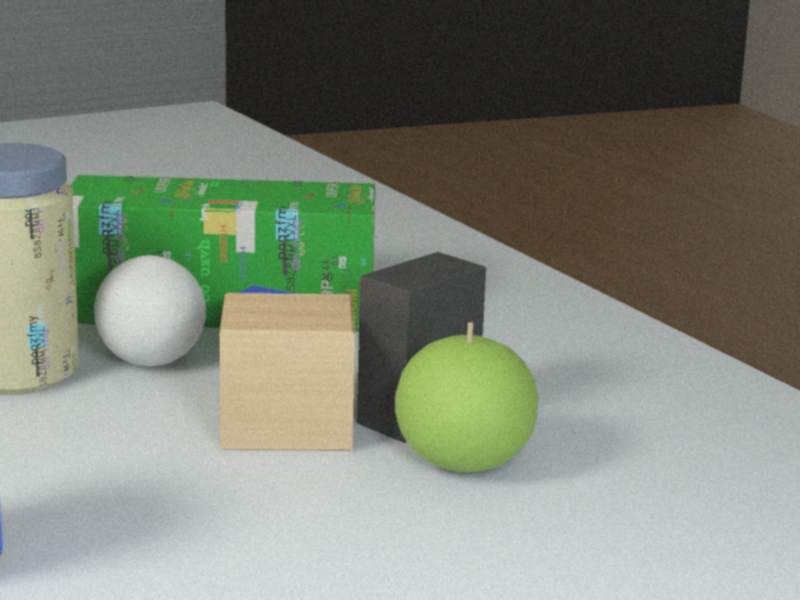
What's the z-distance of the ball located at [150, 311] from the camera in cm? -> about 97.9 centimeters
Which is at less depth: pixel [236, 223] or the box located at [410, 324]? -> the box located at [410, 324]
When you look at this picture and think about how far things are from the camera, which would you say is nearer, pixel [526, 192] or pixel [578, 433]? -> pixel [578, 433]
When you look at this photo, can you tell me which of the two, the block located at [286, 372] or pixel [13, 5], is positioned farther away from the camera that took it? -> pixel [13, 5]
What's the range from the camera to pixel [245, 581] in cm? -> about 77.8 centimeters
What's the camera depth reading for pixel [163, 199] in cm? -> about 107.1 centimeters
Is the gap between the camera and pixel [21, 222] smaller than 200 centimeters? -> yep
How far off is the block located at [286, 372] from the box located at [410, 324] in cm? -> about 6.9 centimeters
